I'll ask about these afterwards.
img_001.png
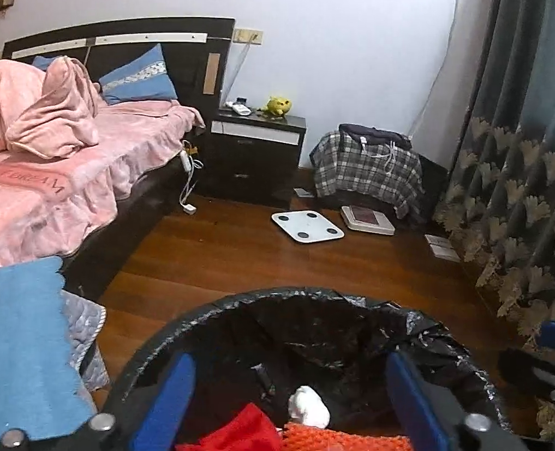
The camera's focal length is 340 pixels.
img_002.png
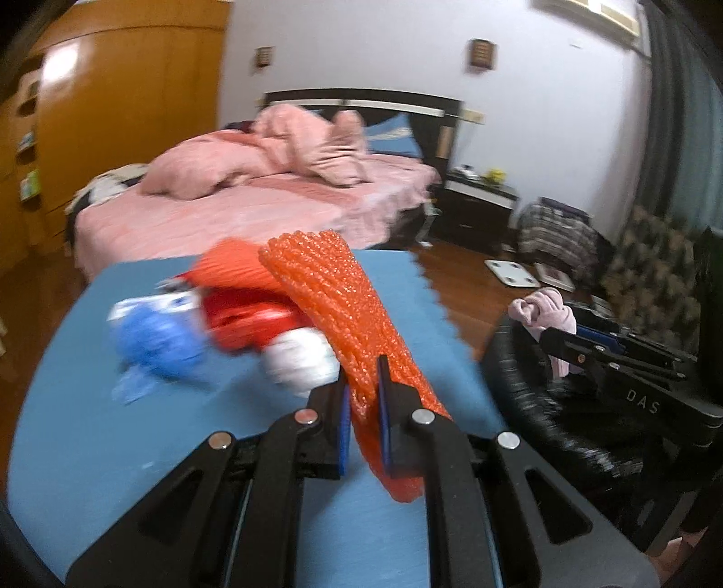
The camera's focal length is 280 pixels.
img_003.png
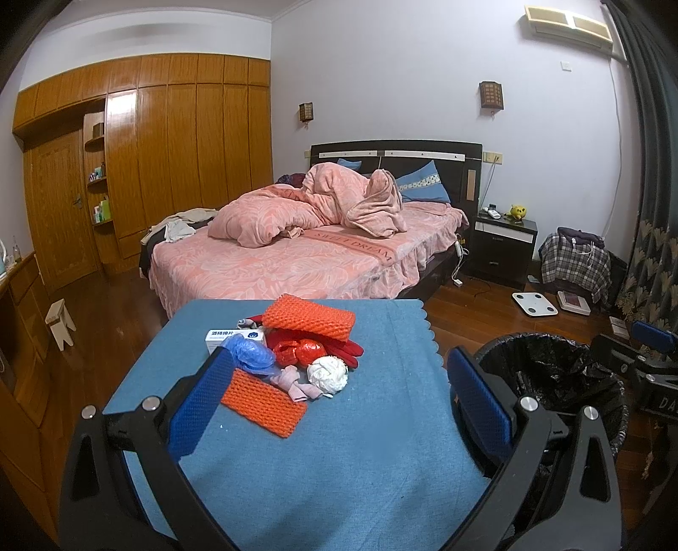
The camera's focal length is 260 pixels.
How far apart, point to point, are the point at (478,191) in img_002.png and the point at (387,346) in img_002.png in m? Looks like 1.79 m.
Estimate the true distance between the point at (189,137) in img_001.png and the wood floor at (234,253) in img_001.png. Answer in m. roughly 0.74 m
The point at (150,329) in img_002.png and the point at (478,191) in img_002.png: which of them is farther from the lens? The more distant is the point at (478,191) in img_002.png.
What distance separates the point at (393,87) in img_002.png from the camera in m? Somewhere near 1.76 m.
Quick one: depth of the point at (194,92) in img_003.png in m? The camera is 2.16 m from the point at (194,92) in img_003.png.
